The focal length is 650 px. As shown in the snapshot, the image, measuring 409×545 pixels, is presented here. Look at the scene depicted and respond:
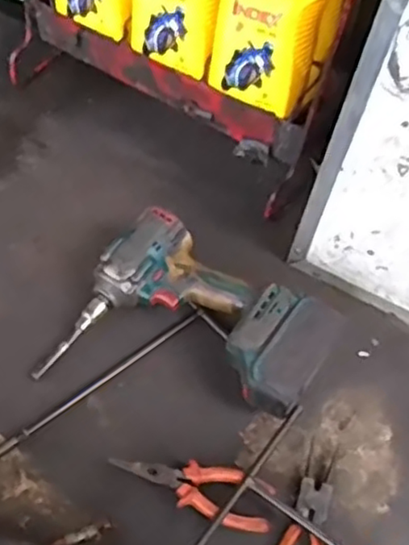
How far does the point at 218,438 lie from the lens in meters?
0.652

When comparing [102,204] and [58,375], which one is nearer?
[58,375]

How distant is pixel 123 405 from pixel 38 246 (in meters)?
0.230

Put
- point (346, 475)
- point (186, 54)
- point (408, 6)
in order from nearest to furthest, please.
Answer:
point (408, 6) → point (346, 475) → point (186, 54)

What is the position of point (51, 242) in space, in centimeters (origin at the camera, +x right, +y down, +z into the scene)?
(-18.5, -3.3, 77.1)

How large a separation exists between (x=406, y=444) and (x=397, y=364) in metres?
0.098

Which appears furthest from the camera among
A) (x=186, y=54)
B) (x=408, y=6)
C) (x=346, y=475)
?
(x=186, y=54)

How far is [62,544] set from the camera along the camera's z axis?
52.7 centimetres

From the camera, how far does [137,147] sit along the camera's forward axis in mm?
872

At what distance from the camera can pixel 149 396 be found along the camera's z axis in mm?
674

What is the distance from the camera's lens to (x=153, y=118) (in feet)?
2.926

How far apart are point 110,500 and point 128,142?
18.87 inches

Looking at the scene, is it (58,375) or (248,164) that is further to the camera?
(248,164)

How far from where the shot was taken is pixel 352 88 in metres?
0.625

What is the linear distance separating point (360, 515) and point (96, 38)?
634 millimetres

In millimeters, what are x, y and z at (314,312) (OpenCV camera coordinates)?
(105, 43, 651)

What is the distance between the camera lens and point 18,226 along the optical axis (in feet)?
2.590

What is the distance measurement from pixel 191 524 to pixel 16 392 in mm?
232

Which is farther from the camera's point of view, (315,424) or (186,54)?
(186,54)

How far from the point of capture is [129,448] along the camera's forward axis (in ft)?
2.067

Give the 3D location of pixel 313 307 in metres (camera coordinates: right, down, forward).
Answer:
(0.104, 0.038, 0.652)

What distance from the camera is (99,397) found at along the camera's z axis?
2.178ft

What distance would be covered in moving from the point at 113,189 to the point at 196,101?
14.3 cm
